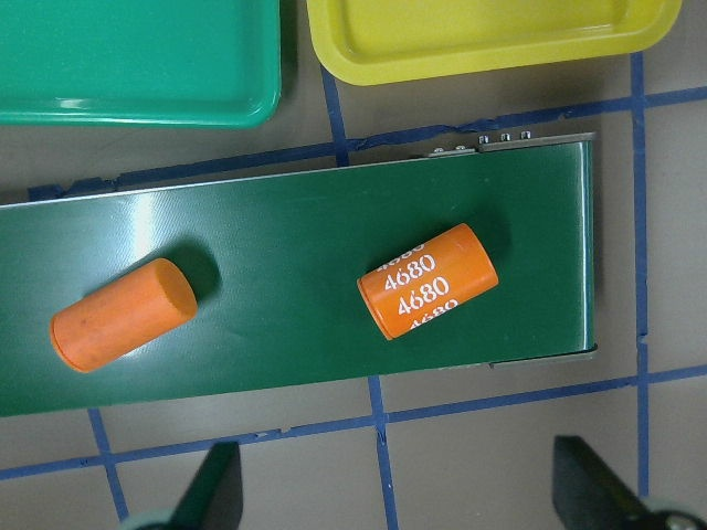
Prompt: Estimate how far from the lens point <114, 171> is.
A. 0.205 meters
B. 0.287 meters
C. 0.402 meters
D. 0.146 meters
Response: C

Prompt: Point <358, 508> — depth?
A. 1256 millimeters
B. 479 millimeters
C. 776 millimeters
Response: B

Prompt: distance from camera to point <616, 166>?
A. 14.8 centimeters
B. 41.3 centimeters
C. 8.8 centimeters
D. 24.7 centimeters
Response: B

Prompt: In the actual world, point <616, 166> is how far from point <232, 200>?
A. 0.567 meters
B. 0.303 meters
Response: B

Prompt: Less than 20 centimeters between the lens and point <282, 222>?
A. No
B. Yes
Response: A

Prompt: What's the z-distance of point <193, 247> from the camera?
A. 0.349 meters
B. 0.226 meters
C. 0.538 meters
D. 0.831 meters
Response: A

